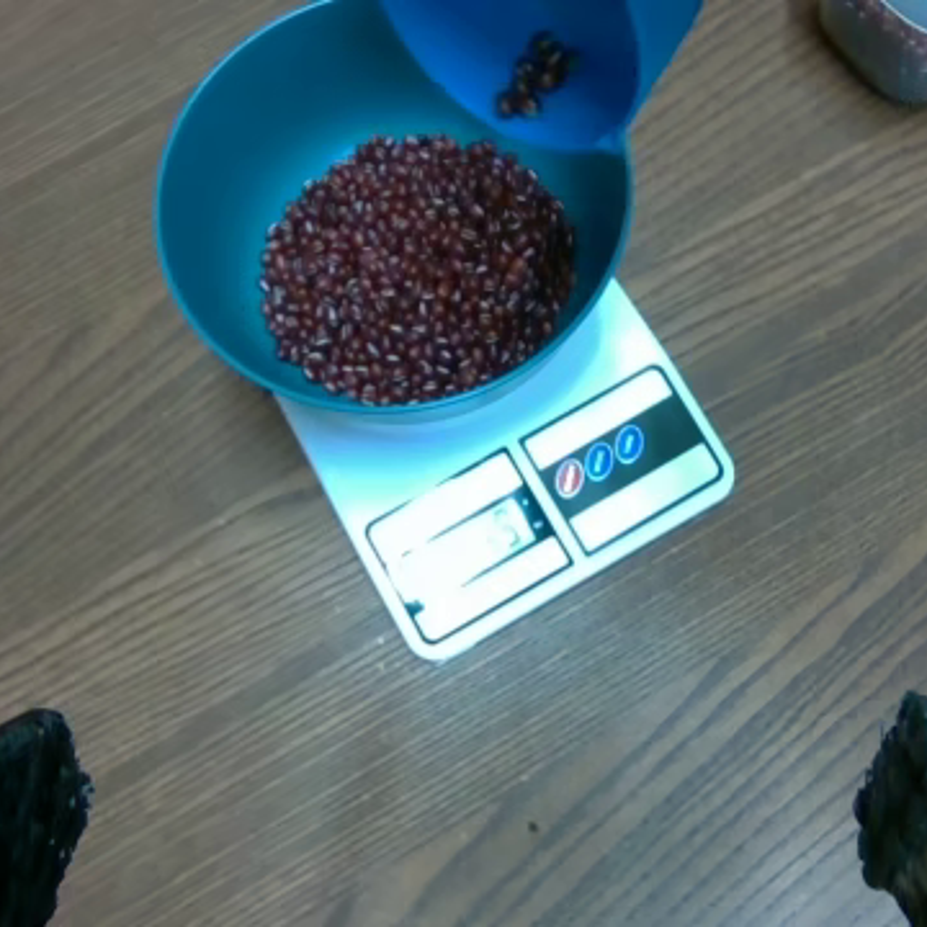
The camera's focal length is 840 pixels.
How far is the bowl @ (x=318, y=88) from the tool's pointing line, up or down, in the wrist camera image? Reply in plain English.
The up/down offset of the bowl from the tool axis, in the gripper's frame, is 6.1 cm up.

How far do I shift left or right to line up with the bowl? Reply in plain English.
The left/right displacement of the bowl relative to the tool tip is 6.9 cm left.

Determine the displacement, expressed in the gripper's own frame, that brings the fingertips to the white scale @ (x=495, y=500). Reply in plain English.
The fingertips will meet the white scale @ (x=495, y=500) after a gripper-frame move of 0.2 cm right, 9.1 cm down and 23.1 cm forward.

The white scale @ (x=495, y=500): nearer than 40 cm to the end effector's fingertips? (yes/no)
yes

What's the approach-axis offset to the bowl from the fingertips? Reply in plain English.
Looking down the gripper's axis, the fingertips are behind the bowl by 29.6 cm.

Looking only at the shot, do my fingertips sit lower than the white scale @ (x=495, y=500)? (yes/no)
Yes.

